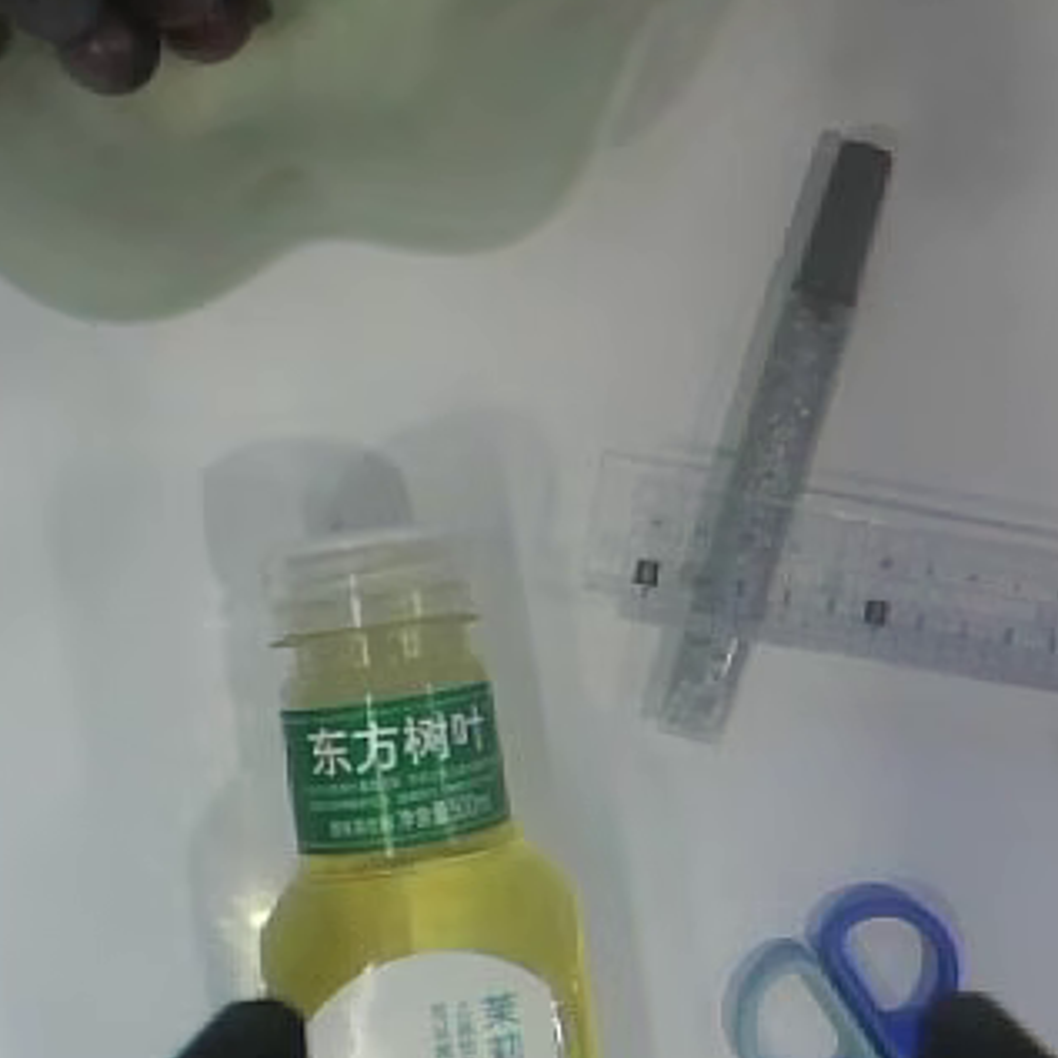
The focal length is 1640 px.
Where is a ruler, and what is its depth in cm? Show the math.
Pixel: (966, 585)
Endpoints: (949, 672), (978, 501)
Size in the image = √((978 - 949)² + (672 - 501)²) = 173 px
Physical size ≈ 3.8 cm
Distance from the camera = focal length · physical size / size in the image = 1640 · 3.8 / 173 = 36.0 cm
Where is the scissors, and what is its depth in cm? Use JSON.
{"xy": [879, 1036], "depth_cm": 35.8}
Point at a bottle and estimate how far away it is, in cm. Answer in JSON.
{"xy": [425, 936], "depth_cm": 28.8}
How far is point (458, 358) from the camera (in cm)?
34.3
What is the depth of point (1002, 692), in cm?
36.6
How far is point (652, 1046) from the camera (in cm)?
35.7
